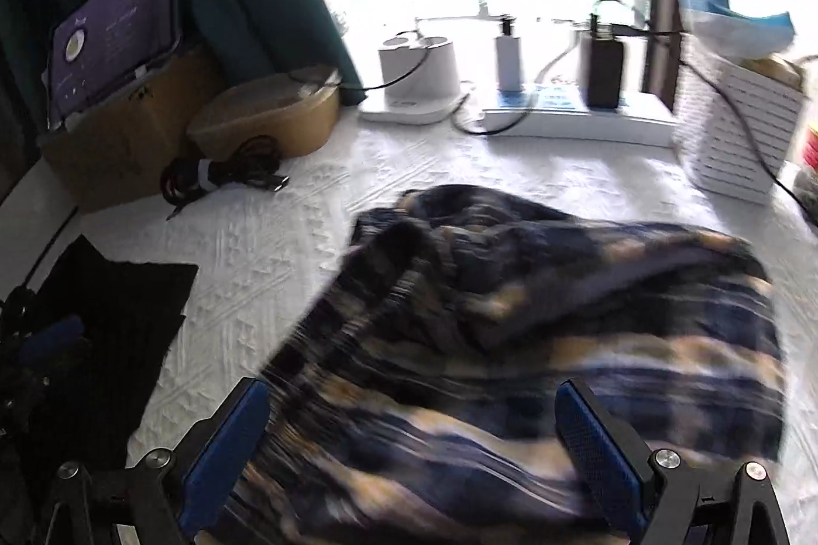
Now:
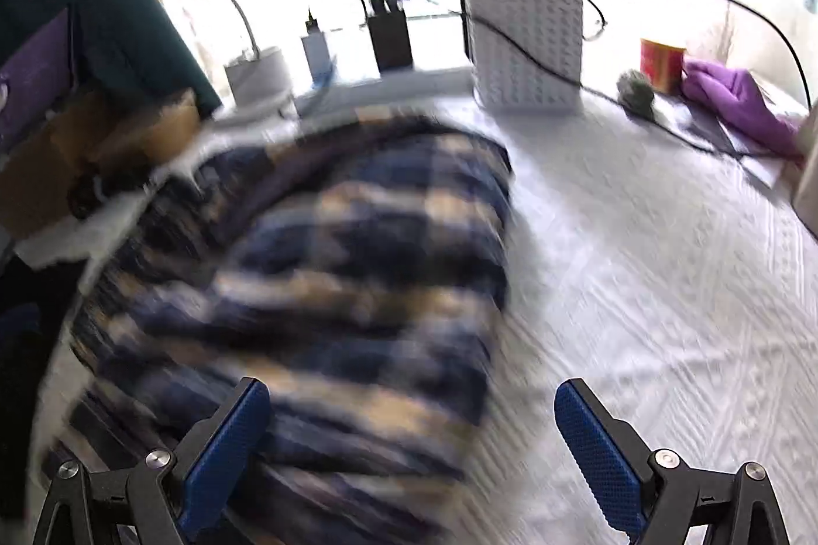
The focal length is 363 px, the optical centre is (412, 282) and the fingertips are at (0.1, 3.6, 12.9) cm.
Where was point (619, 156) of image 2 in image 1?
[807, 272]
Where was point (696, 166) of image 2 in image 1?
out of view
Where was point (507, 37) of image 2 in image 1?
[741, 121]
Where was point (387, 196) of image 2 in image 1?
[736, 356]
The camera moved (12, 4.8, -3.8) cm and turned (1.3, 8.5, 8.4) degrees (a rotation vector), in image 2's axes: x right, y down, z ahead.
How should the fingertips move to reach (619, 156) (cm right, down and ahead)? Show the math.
Same point in image 1: (807, 272)
Lens distortion: too large to triangulate
Estimated depth ≈ 22.8 cm
Right of the camera ≈ 15.6 cm
Down from the camera ≈ -9.5 cm
Offset = (right, down, depth) - fingertips = (15.6, -9.5, 22.8) - (0.1, 3.6, 12.9) = (15.5, -13.1, 9.9) cm
Between the fingers? no
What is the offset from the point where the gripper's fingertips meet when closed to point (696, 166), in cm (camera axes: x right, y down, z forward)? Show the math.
Same point in image 1: out of view, so can't triangulate
Estimated depth ≈ 20.9 cm
Right of the camera ≈ 22.4 cm
Down from the camera ≈ -9.1 cm
Offset = (right, down, depth) - fingertips = (22.4, -9.1, 20.9) - (0.1, 3.6, 12.9) = (22.3, -12.7, 8.0) cm
Between the fingers? no
